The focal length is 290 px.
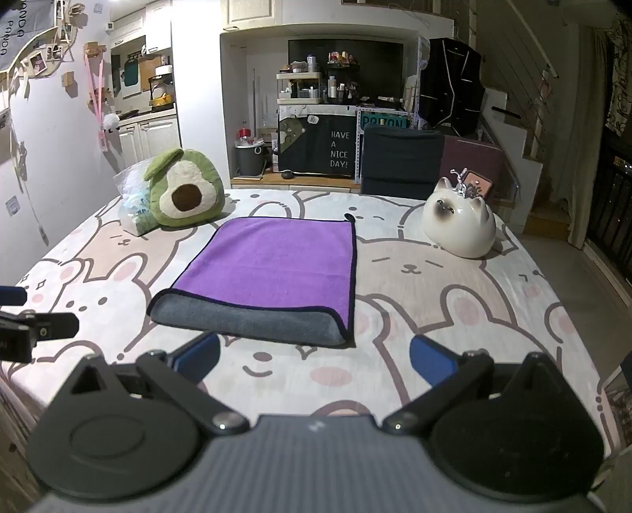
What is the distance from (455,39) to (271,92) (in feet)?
5.290

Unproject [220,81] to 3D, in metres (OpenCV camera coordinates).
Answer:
(-0.725, -1.419, 1.822)

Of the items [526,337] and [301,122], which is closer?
[526,337]

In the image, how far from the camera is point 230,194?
769 millimetres

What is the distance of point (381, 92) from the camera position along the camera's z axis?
210.1 cm

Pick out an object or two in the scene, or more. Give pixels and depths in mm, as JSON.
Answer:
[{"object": "cat figurine", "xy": [460, 225], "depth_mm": 503}]

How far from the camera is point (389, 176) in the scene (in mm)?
1309

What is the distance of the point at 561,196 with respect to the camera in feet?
7.132

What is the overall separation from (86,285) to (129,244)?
155 millimetres

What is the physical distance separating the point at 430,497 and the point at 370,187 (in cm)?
140.6

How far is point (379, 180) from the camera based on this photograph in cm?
132.6

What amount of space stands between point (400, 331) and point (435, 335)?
51 millimetres

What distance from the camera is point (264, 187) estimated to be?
91.14 inches

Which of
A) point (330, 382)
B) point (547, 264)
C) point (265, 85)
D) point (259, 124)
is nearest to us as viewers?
point (330, 382)

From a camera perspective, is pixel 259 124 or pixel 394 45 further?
pixel 259 124

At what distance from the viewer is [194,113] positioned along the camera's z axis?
78.36 inches

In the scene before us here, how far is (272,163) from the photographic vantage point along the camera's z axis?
2421 mm

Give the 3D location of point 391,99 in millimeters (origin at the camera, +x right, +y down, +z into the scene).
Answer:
(611, -1369, 2051)
